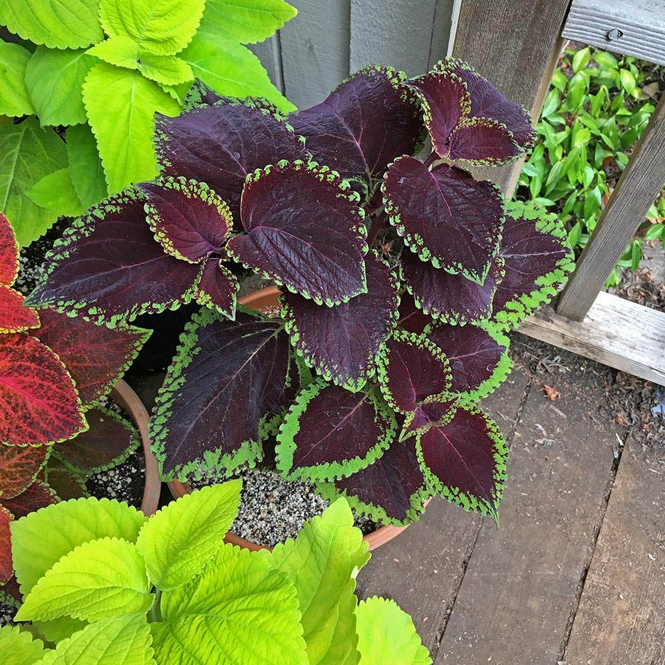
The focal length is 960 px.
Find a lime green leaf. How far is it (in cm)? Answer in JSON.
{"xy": [92, 584], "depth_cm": 72.7}
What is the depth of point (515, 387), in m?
1.346
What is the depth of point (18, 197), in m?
1.116
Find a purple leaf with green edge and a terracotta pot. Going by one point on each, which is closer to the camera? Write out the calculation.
Purple leaf with green edge: at (114, 266), depth ≈ 73.8 cm
Terracotta pot: at (232, 538), depth ≈ 102.2 cm
Compare the depths: 73.8 < 102.2
Answer: purple leaf with green edge
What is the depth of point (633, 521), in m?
1.229
